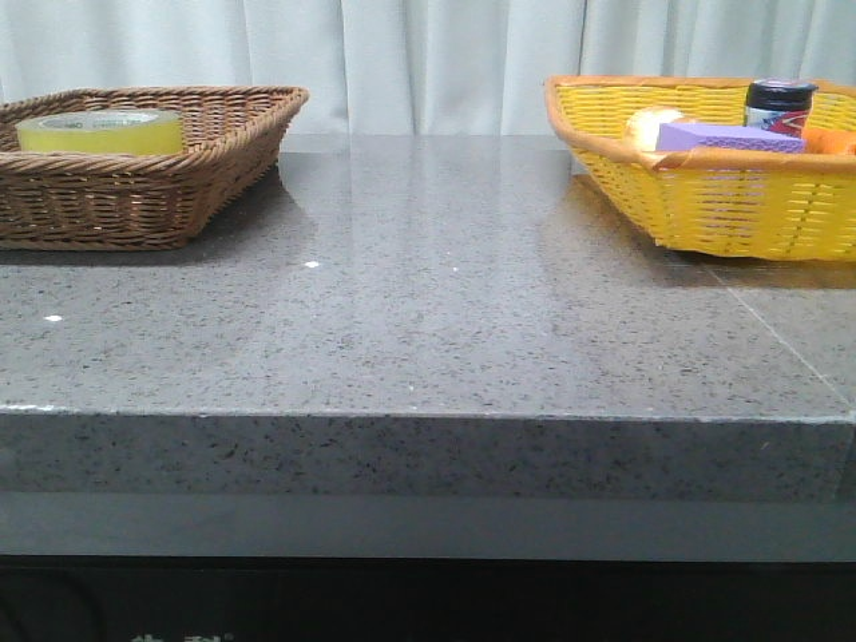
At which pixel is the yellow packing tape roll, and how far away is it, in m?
(95, 131), 0.527 m
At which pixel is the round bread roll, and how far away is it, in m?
(642, 129), 0.587 m
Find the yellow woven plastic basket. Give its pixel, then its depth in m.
(760, 205), 0.341 m
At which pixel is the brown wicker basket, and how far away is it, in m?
(50, 201), 0.381 m
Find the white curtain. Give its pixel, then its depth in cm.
(363, 67), 79.8 cm
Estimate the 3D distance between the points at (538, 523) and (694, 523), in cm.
6.9
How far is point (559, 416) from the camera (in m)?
0.25
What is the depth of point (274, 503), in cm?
29.2
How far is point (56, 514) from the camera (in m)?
0.29
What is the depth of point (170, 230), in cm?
40.5
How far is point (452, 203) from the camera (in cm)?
86.6
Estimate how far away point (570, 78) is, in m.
0.80
